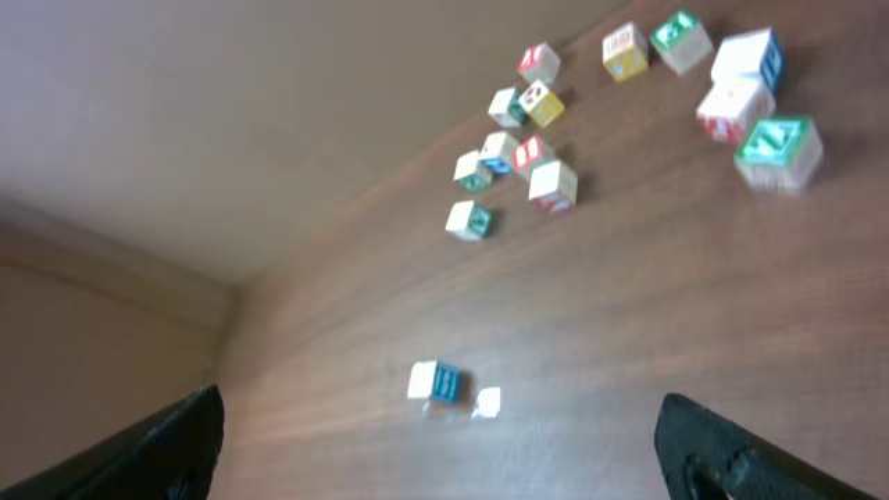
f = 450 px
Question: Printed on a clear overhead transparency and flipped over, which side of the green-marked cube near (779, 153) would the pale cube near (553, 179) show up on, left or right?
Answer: right

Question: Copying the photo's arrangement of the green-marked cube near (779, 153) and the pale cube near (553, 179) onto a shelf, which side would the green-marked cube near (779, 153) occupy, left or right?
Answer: right

